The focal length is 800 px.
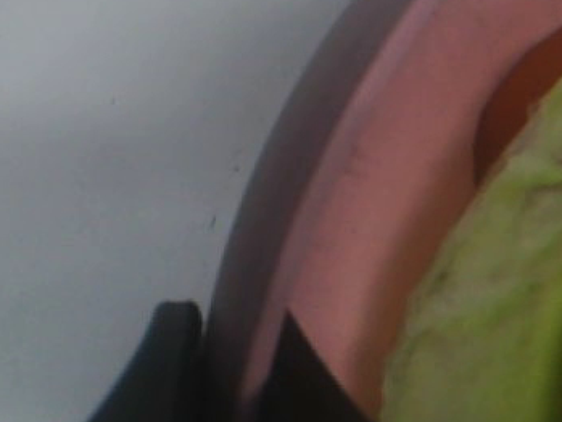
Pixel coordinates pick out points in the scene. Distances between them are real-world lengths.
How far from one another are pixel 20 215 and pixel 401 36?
20.6cm

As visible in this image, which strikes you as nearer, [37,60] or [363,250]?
[363,250]

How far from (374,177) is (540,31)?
37 millimetres

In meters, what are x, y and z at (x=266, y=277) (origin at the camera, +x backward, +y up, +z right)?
(-0.096, -0.008, -0.002)

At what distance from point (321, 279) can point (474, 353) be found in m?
0.026

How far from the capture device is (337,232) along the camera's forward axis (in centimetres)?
13.0

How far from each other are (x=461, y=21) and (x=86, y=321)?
0.208 meters

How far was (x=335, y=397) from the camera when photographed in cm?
9.1

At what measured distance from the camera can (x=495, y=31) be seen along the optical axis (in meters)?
0.133

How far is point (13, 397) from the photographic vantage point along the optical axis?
0.961 ft

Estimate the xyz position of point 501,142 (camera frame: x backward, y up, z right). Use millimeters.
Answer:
(-132, 11, 35)

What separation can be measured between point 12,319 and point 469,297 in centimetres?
19.8

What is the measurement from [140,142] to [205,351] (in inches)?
7.42

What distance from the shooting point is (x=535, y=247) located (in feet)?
0.421

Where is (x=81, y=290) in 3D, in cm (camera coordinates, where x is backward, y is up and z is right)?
(-29.2, -2.9, -7.3)

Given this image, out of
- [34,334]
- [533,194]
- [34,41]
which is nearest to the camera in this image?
[533,194]

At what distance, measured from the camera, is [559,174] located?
12.8 cm

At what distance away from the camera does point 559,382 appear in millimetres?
128

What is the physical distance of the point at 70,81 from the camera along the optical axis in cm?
26.4

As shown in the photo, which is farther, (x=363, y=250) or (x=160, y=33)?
(x=160, y=33)

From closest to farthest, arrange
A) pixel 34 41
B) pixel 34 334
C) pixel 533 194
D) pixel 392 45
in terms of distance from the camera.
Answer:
1. pixel 392 45
2. pixel 533 194
3. pixel 34 41
4. pixel 34 334

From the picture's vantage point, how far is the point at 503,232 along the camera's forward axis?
0.129 m

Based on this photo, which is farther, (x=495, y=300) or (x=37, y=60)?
(x=37, y=60)
